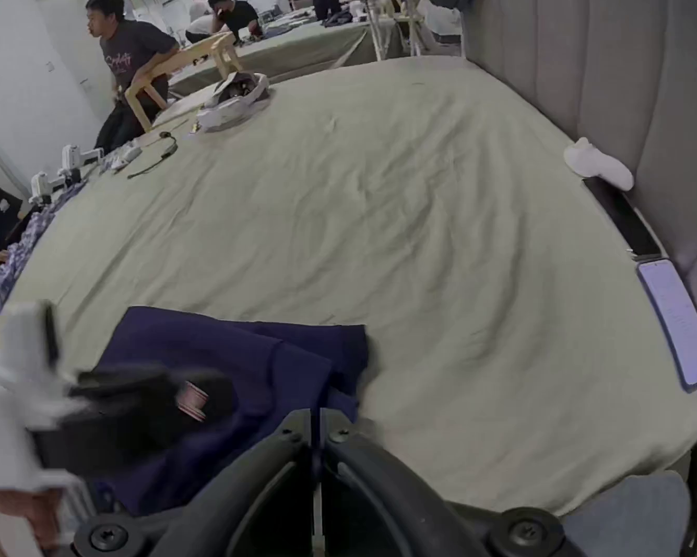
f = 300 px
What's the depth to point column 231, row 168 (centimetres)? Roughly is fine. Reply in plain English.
53 centimetres or so.
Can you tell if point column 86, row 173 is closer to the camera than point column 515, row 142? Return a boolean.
false
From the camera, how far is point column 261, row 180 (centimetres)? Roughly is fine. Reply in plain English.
Looks like 47 centimetres.
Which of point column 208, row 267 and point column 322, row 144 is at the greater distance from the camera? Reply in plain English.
Point column 322, row 144 lies farther out.
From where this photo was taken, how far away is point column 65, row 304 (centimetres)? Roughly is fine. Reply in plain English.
40 centimetres, roughly.
